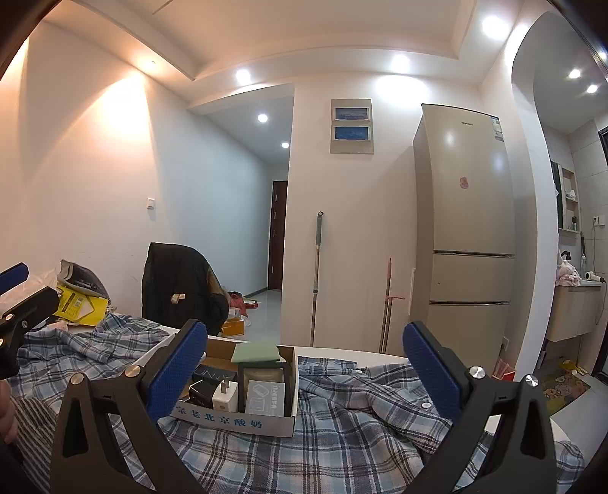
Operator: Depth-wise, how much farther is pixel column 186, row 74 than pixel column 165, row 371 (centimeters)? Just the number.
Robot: 142
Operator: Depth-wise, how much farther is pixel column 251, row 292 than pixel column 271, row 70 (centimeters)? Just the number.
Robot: 236
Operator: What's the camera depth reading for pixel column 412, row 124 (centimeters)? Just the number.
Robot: 144
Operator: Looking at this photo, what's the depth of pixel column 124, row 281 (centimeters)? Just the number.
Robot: 154
